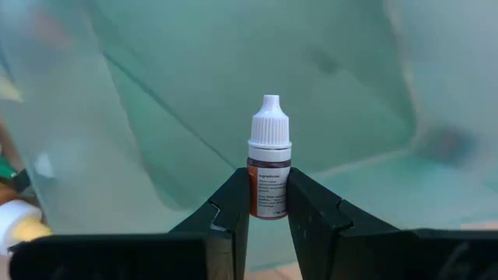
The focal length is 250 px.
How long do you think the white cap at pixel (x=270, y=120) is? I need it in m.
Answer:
0.02m
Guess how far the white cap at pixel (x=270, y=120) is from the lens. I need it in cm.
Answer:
10cm
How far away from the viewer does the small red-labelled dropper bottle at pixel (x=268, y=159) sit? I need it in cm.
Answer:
10cm
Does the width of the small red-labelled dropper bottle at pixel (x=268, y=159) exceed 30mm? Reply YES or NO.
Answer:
NO
